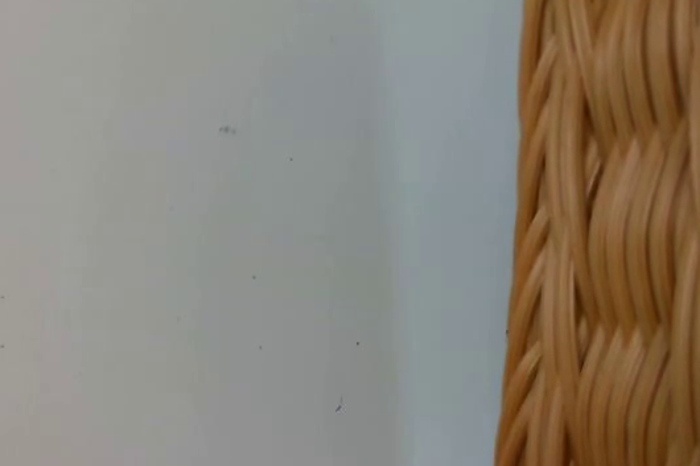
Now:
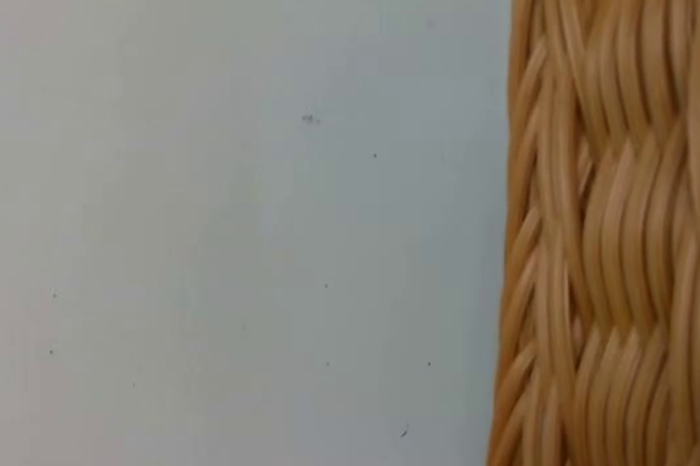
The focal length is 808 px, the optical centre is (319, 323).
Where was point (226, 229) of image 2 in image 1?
[157, 229]
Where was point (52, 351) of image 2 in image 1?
[5, 344]
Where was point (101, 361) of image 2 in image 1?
[50, 350]
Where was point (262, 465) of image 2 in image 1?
[206, 438]
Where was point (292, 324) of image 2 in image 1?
[225, 310]
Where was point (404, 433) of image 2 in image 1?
[338, 404]
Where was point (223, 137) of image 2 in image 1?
[149, 149]
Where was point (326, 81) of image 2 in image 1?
[240, 94]
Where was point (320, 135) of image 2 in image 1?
[238, 142]
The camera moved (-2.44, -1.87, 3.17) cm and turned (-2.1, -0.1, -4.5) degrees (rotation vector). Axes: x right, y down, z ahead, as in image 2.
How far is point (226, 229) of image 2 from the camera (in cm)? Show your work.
In image 1: (157, 229)
Lens distortion: small
Without the rotation = (157, 229) rotated by (2.1, 0.1, 4.5) degrees = (167, 186)
Disparity in x = 167 - 226 = -59 px
Pixels from centre = 167 - 319 = -152 px
Depth = (focal length · move right - pixels from centre · move ahead) / disparity = (808 · (-2.44) - (-152) · 3.17) / (-59) = (-1971.52 - (-481.84)) / (-59) = -1489.68 / (-59) = 25.2 cm
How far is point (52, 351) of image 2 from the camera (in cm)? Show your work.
In image 1: (5, 344)
Lens distortion: small
Without the rotation = (5, 344) rotated by (2.1, 0.1, 4.5) degrees = (7, 290)
Disparity in y = 290 - 351 = -61 px
Pixels from centre = 290 - 323 = -33 px
Depth = (focal length · move down - pixels from centre · move ahead) / disparity = (808 · (-1.87) - (-33) · 3.17) / (-61) = (-1510.96 - (-104.61)) / (-61) = -1406.35 / (-61) = 23.1 cm
